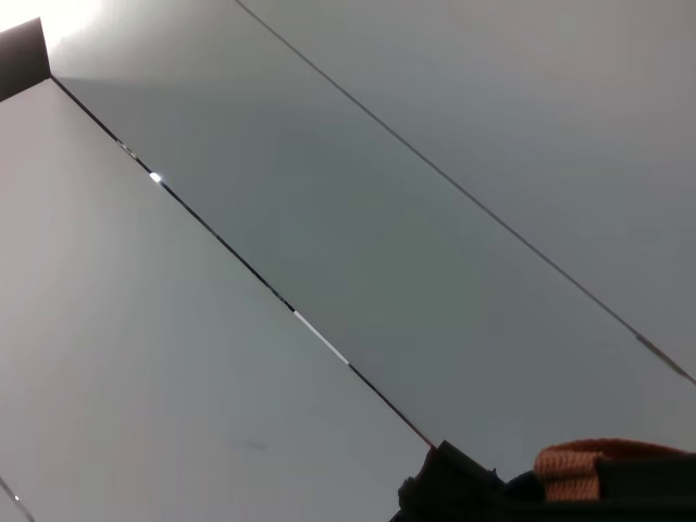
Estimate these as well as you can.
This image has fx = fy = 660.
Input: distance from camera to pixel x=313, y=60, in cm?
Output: 63.0 cm.
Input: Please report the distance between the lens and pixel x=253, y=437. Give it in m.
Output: 0.859 m.
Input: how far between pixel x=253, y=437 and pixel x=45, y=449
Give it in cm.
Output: 25.0 cm.
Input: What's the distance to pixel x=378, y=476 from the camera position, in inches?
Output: 34.1 in.
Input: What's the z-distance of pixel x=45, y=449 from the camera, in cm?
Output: 80.7 cm.
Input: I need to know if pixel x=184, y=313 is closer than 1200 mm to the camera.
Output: Yes.
